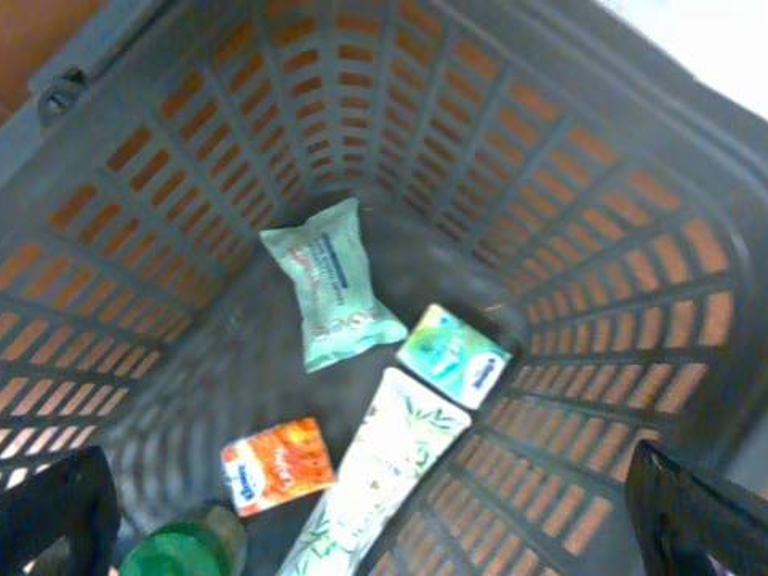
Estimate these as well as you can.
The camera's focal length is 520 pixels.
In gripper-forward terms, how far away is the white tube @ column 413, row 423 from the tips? Approximately 23.8 cm.
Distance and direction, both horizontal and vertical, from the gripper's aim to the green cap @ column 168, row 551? 12.8 cm left and 21.3 cm down, roughly.
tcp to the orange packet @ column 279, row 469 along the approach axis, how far 21.8 cm more.
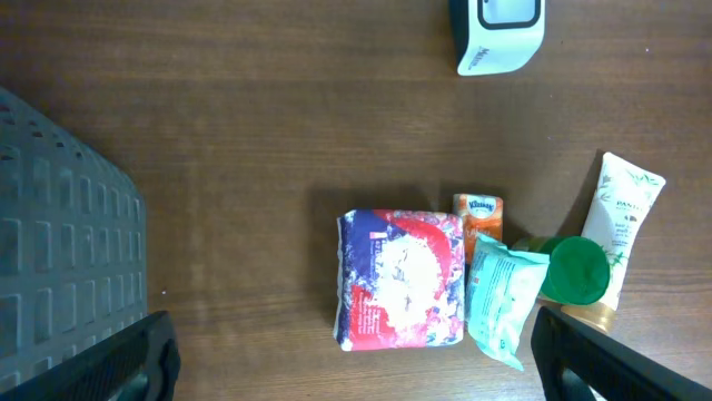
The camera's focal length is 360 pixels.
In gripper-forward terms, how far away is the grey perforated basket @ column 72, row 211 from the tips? Approximately 14.5 cm.
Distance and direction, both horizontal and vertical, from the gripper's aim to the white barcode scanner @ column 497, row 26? 15.1 cm right and 7.1 cm up, roughly.
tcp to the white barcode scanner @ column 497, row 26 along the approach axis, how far 36.1 cm more.
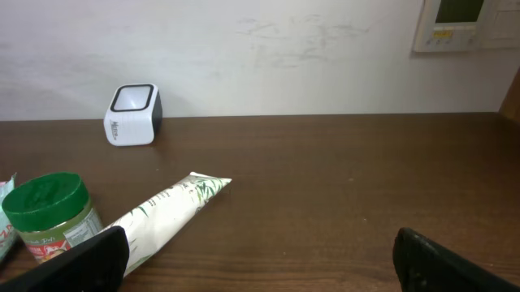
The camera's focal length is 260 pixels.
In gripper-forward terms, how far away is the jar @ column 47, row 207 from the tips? Approximately 12.3 cm.
